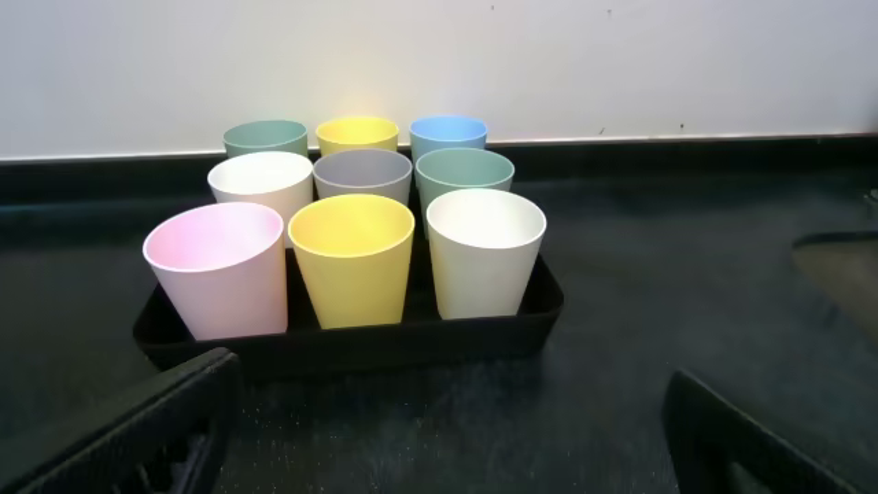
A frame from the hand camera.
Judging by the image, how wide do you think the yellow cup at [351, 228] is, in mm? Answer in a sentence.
A grasp on the yellow cup at [351, 228] requires a jaw opening of about 68 mm.

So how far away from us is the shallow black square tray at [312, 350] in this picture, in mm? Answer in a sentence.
In this image, the depth of the shallow black square tray at [312, 350] is roughly 278 mm.

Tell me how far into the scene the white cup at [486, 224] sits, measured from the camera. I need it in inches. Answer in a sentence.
The white cup at [486, 224] has a depth from the camera of 13.6 in.

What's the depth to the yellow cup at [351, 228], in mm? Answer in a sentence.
The estimated depth of the yellow cup at [351, 228] from the camera is 332 mm.

